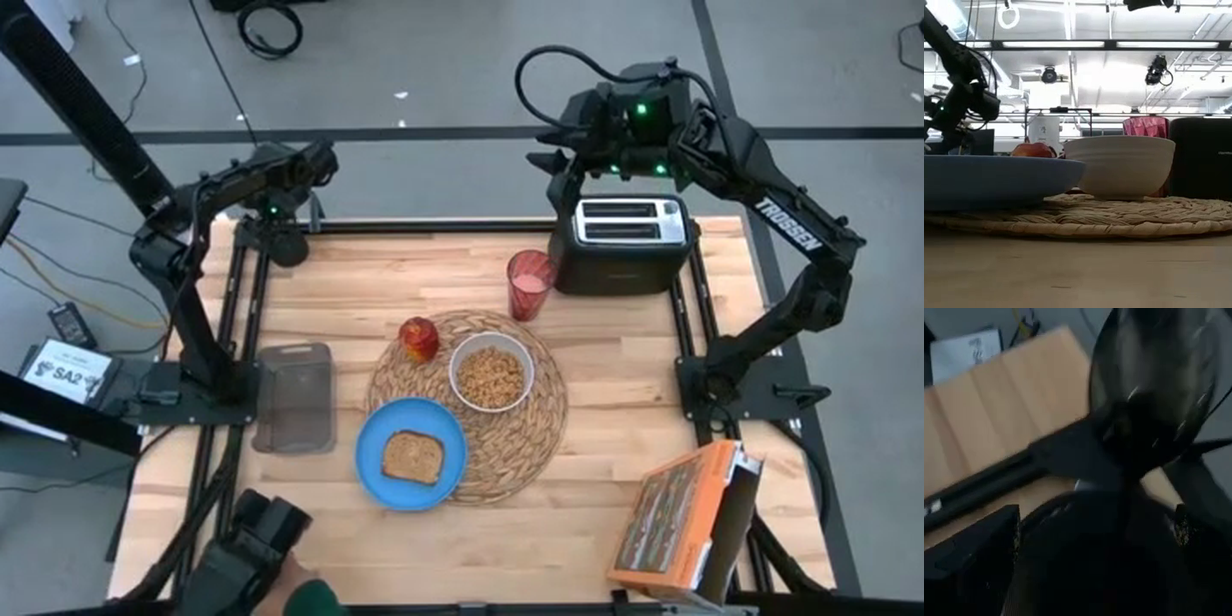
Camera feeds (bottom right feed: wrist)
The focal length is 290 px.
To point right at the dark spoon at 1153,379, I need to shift 1 cm to the right and 5 cm up.
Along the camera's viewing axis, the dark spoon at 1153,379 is 8 cm out.
